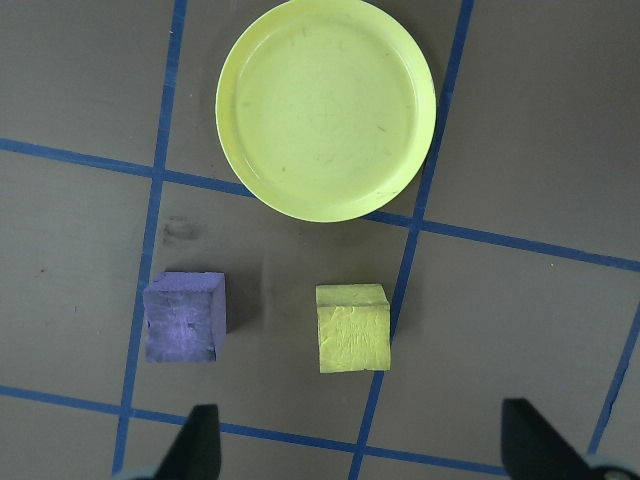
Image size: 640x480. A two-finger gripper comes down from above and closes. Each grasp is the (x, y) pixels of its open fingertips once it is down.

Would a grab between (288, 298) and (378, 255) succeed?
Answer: No

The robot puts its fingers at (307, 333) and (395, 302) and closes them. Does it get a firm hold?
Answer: Yes

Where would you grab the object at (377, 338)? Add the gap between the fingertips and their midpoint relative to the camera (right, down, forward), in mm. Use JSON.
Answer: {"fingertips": [[306, 326], [396, 323]], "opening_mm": 80, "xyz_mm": [25, 76, 413]}

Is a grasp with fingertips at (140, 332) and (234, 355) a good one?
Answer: Yes

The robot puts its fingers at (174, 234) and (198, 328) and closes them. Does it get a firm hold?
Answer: No

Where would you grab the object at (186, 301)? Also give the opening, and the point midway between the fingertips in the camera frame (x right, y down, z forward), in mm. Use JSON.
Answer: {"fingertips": [[141, 312], [237, 318]], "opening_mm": 84, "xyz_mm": [-118, 67, 408]}

